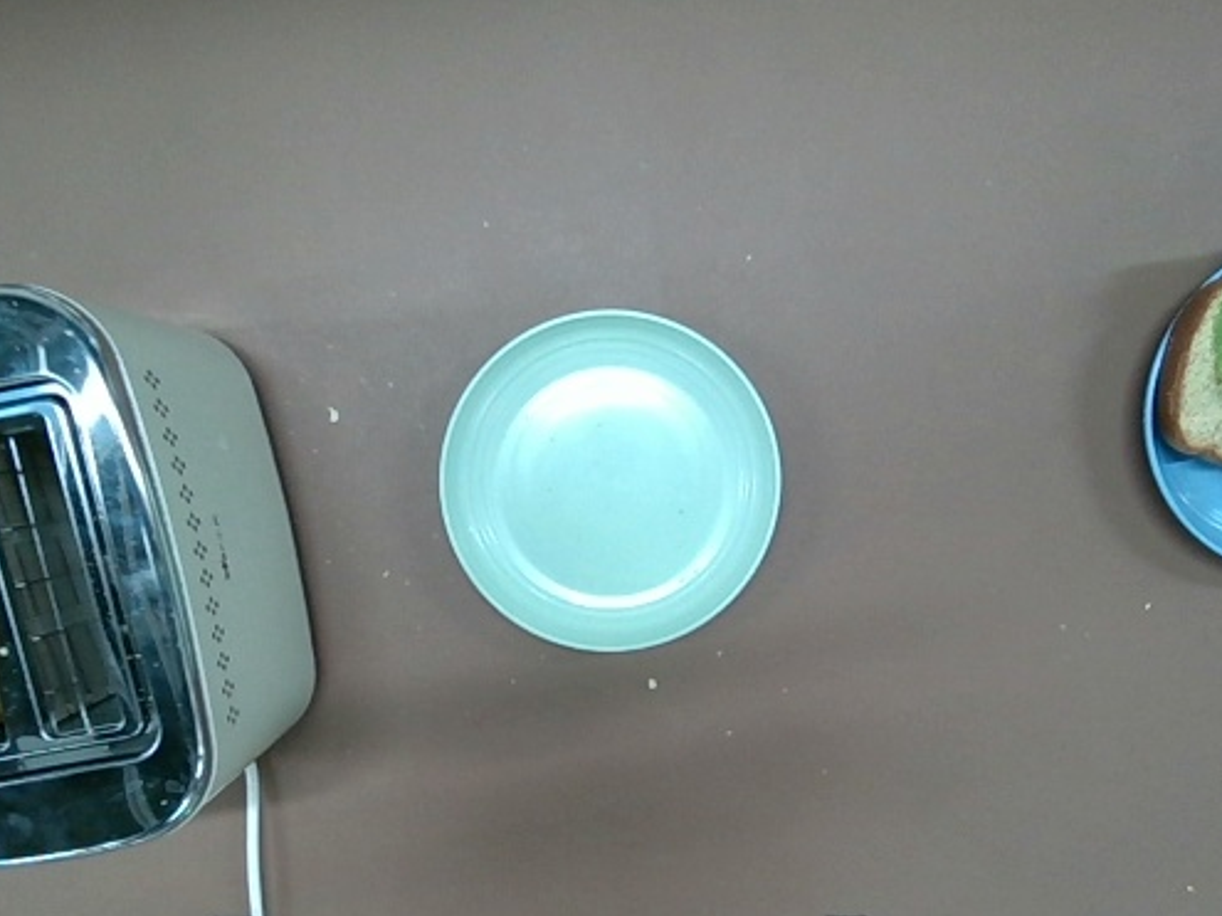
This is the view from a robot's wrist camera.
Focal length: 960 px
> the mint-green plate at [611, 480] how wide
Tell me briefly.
Just about 20.0 centimetres.
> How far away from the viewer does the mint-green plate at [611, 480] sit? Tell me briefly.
Close to 57.6 centimetres.
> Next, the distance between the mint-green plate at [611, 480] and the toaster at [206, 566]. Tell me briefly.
Straight line: 23.7 centimetres.
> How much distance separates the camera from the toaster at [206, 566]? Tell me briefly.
I'd say 44.1 centimetres.
